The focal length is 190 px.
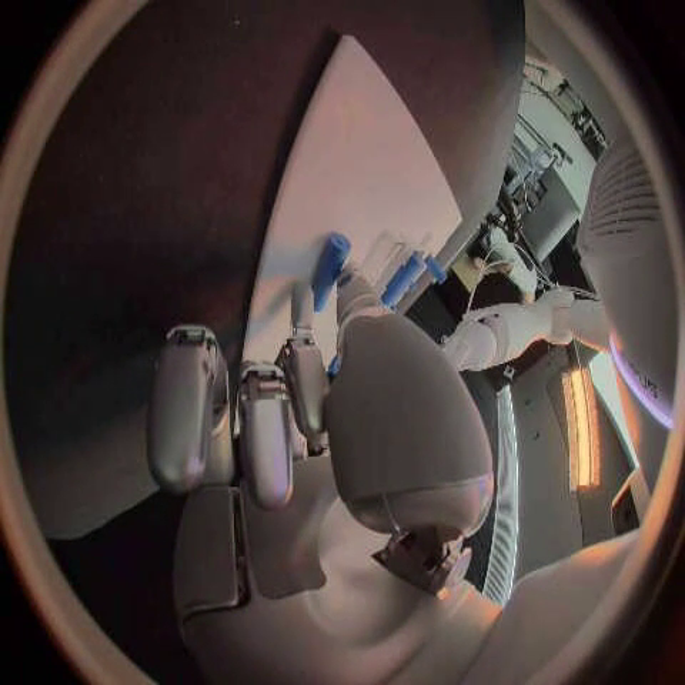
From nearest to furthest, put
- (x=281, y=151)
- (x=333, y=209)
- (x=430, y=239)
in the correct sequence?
1. (x=281, y=151)
2. (x=333, y=209)
3. (x=430, y=239)

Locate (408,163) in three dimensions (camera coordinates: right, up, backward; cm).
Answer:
(4.8, 9.5, -10.3)

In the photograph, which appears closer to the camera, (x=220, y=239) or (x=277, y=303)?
(x=220, y=239)

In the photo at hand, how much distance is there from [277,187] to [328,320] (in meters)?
0.140

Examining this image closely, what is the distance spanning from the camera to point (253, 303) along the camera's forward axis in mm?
109

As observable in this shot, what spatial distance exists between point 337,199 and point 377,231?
0.059m

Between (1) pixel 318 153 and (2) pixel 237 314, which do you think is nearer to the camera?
(1) pixel 318 153

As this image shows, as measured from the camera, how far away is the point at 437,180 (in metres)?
0.138

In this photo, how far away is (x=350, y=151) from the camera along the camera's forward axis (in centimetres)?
7.5

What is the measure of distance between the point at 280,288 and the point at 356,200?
64mm

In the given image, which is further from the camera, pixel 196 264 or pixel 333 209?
pixel 333 209

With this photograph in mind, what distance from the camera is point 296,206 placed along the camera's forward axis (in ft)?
0.266

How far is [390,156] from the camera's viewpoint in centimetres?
9.0

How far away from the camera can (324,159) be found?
71mm

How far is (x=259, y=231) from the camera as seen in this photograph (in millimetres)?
81

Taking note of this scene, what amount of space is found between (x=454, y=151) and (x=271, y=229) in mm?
167

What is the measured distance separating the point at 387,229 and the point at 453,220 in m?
0.196

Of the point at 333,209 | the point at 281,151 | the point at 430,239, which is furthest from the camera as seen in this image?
the point at 430,239

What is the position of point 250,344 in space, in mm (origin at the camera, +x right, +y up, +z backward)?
(-66, -2, -139)

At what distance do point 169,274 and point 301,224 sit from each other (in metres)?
0.066

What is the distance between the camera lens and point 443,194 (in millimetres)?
166

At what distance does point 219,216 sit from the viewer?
0.204 ft

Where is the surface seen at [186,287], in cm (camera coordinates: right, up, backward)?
(-6.9, 2.0, -7.2)
